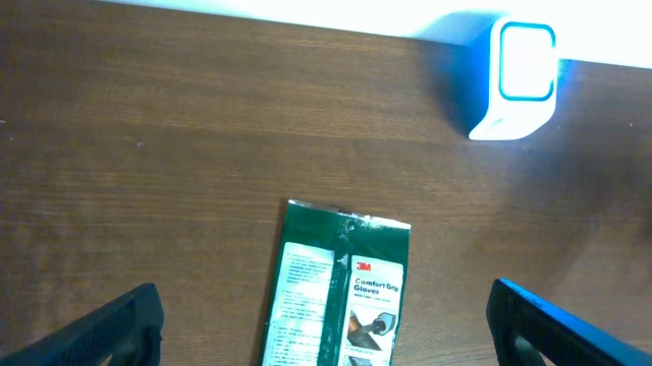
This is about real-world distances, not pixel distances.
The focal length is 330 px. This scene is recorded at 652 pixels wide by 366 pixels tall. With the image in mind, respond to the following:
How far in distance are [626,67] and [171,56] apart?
661 millimetres

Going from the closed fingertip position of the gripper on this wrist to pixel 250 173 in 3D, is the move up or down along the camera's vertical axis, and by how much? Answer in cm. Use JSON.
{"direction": "up", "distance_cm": 4.5}

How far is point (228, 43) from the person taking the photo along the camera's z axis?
388 mm

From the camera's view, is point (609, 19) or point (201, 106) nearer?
point (201, 106)

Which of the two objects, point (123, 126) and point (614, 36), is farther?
point (614, 36)

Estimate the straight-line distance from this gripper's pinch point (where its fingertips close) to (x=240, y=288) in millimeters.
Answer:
252

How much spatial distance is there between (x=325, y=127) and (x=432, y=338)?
258 millimetres

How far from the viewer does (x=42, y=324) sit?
0.931 ft

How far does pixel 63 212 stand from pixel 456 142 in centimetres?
43.3

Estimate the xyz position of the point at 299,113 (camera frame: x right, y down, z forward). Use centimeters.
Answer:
(-3.3, -8.2, 38.3)

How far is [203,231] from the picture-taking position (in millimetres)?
330

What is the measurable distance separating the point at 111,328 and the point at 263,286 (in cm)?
26.4

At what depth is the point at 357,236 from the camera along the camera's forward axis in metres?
0.357

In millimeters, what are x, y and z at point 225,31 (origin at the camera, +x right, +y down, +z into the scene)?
(-121, -182, 392)

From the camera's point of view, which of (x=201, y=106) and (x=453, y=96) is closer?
(x=201, y=106)

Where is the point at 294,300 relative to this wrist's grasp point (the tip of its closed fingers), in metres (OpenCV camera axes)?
(-0.031, 0.082, 0.233)

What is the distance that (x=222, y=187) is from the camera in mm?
345

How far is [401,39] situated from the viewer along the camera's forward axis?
0.440m

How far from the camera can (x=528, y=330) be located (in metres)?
0.077

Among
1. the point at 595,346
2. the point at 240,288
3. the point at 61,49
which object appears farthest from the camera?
the point at 61,49

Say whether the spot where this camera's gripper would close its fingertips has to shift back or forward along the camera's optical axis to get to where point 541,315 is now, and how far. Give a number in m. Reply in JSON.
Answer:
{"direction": "back", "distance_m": 0.021}

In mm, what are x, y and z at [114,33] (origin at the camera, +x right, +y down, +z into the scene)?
(-237, -168, 364)

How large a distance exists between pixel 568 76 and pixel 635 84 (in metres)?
0.123

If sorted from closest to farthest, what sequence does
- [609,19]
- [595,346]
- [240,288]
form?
1. [595,346]
2. [240,288]
3. [609,19]

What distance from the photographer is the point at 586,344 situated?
0.062 meters

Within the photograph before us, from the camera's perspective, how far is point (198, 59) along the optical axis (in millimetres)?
376

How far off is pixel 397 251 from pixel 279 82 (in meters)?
0.236
